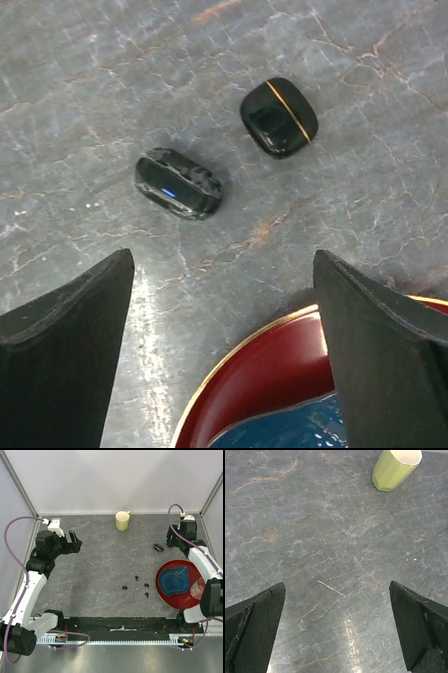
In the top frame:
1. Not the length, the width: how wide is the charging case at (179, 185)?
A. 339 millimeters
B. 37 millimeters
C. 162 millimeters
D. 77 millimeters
B.
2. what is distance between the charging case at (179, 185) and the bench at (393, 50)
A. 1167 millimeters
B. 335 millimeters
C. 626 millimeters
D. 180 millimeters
D.
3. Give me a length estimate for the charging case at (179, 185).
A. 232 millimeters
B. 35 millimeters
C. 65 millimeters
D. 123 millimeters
C.
